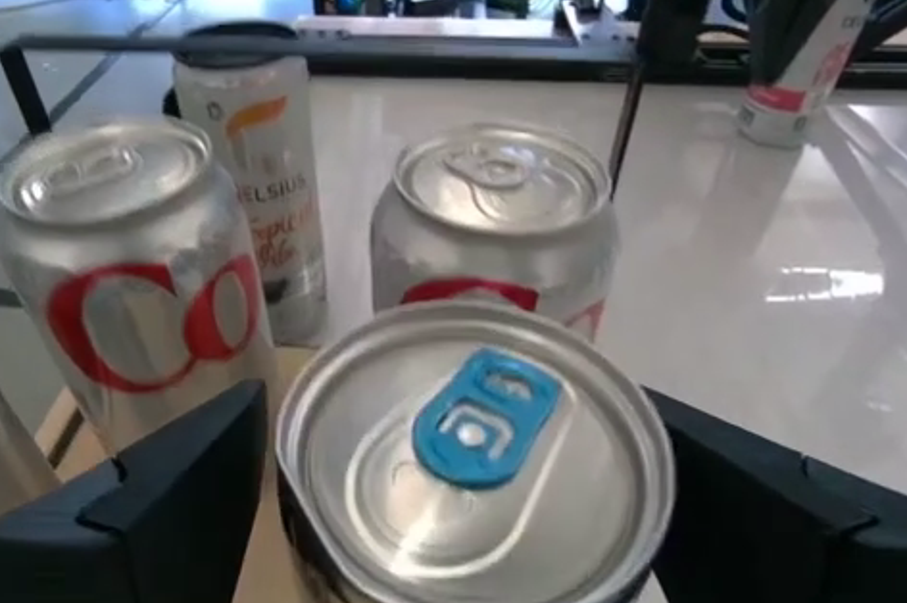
Q: After a horizontal flip (left swapped with right), which half of the image would the silver Coke can at (127,246) be in, right or left?
A: right
Q: Splitting the picture with one vertical line so the silver Coke can at (127,246) and the silver-topped can at (494,219) land on different sides, which side gets the silver-topped can at (494,219): right or left?
A: right
